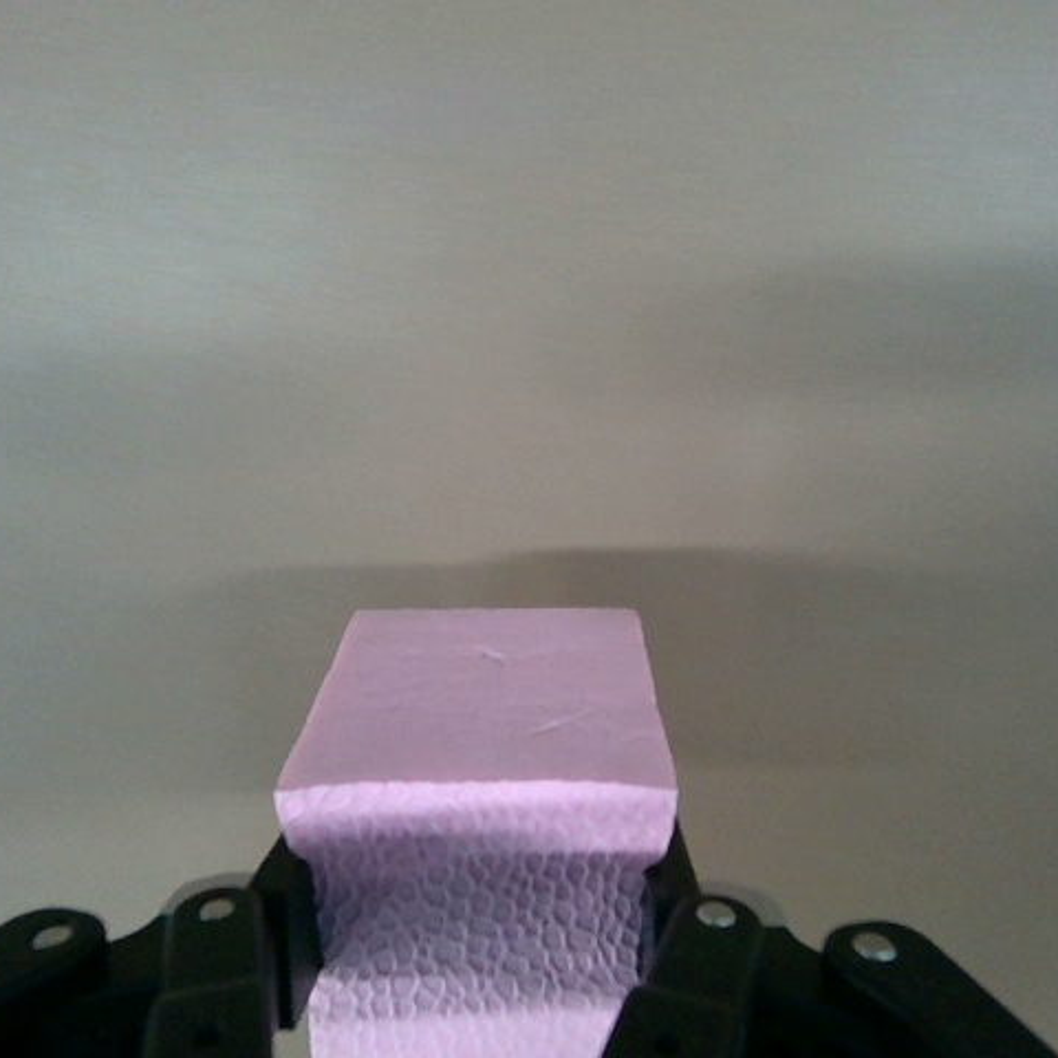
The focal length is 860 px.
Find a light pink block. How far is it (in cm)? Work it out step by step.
Location: (479, 794)
Edge pixels: (285, 834), (668, 834)
Apparent size = 668 − 285 = 383 px
Real size ≈ 5.7 cm
Depth = focal length × real size / apparent size = 860 × 5.7 / 383 = 12.8 cm
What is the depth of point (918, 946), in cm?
10.7
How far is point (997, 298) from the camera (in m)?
0.22
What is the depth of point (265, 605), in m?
0.25
